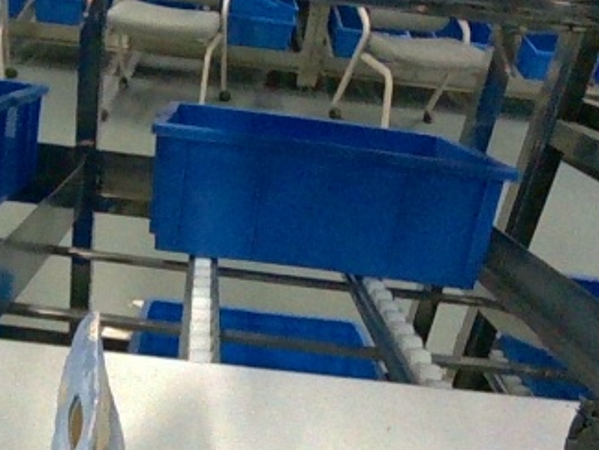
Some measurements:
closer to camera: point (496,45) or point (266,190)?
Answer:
Point (266,190).
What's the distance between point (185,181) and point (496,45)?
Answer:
22.1 inches.
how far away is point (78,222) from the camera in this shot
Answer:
49.4 inches.
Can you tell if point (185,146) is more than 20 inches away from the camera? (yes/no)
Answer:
Yes.
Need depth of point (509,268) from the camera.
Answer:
42.6 inches.
